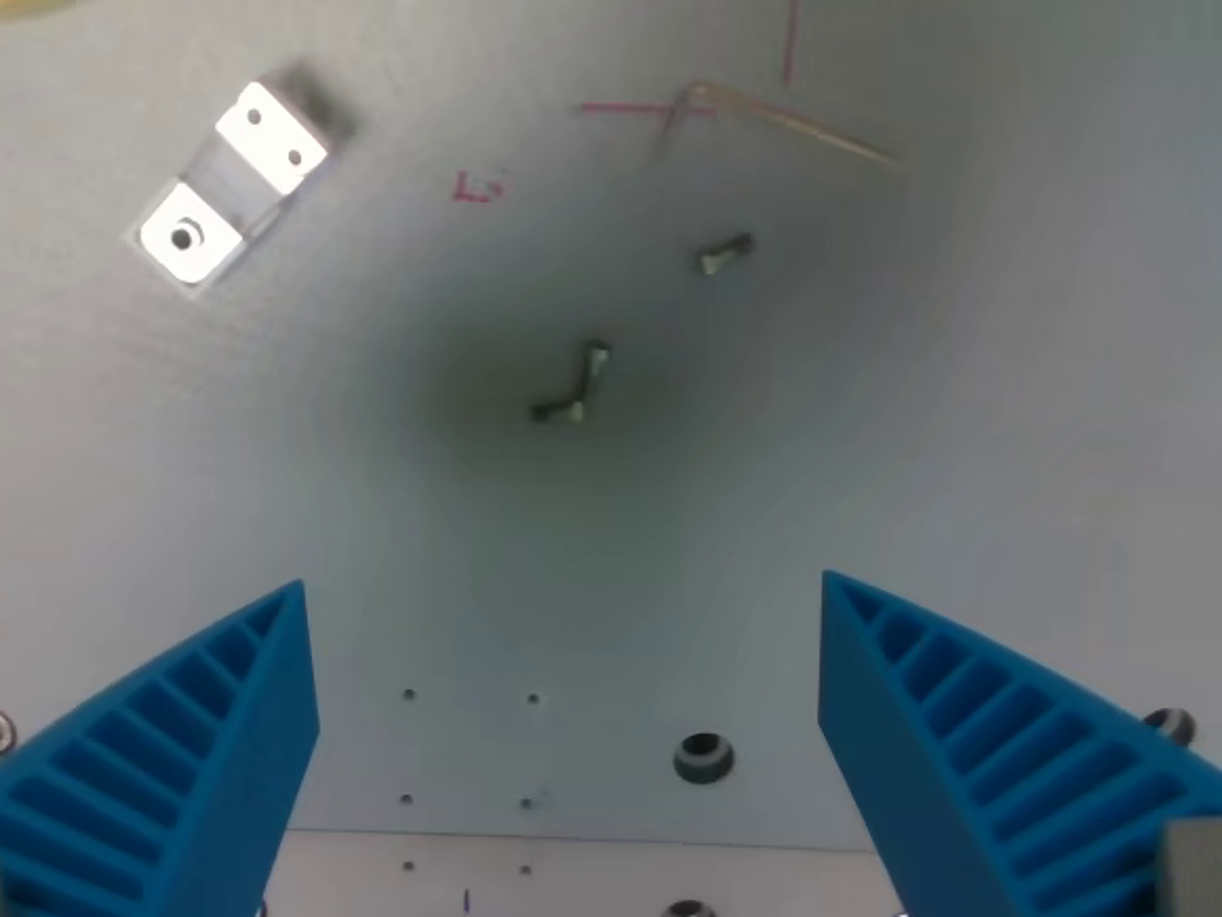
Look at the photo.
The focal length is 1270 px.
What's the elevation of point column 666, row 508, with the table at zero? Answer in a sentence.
It's 0 mm up.
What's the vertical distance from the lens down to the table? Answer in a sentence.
It's 327 mm up.
